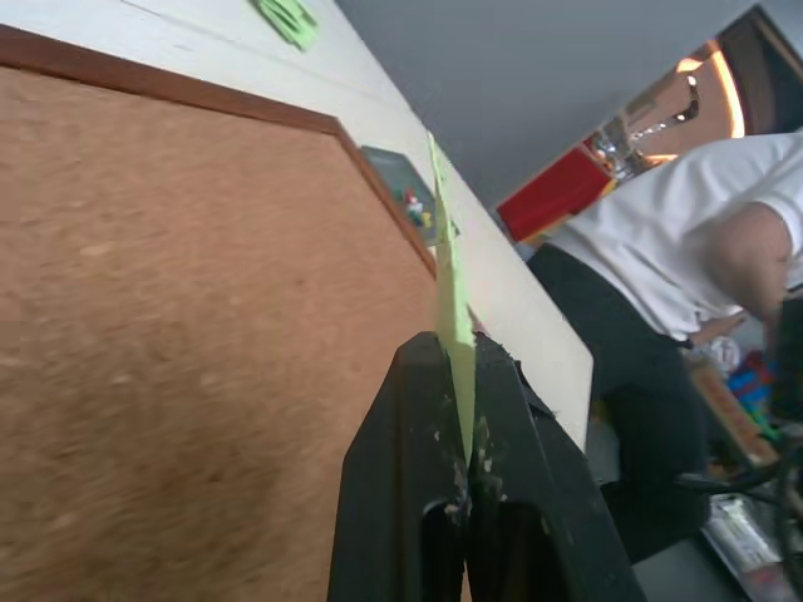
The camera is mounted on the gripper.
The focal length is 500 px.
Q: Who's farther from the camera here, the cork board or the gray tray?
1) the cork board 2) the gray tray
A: 2
